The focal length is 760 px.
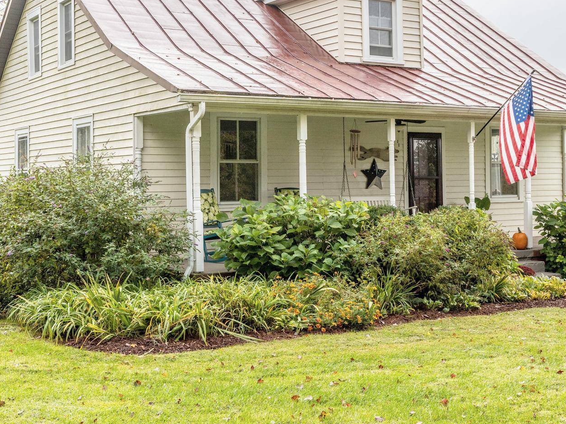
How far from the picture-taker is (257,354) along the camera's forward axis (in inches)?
292

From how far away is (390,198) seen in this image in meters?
12.5

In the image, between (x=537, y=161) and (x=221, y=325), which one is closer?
(x=221, y=325)

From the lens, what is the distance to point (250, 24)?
14.3 metres

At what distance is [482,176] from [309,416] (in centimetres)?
1065

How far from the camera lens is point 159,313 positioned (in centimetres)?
830

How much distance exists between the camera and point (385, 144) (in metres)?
13.9

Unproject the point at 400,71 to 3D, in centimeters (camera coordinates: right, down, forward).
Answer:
(223, -267, 1423)

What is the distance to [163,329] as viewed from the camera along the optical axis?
8.08 meters

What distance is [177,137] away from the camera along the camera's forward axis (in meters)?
12.2

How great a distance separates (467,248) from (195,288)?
3.70 m

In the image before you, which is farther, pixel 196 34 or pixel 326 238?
pixel 196 34

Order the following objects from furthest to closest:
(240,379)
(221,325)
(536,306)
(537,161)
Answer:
1. (537,161)
2. (536,306)
3. (221,325)
4. (240,379)

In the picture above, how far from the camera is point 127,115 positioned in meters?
12.2

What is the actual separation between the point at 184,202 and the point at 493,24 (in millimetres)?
10129

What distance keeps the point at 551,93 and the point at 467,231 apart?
5972 millimetres

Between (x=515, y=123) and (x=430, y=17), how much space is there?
22.5 ft

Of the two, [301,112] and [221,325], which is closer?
[221,325]

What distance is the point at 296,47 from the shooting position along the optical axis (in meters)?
13.9

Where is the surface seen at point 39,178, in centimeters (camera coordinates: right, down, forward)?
(-321, -44, 1029)

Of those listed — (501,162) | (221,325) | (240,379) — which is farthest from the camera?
(501,162)

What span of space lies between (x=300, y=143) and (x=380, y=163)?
9.90 ft

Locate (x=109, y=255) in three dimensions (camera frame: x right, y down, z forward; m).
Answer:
(-2.12, 0.53, 9.56)
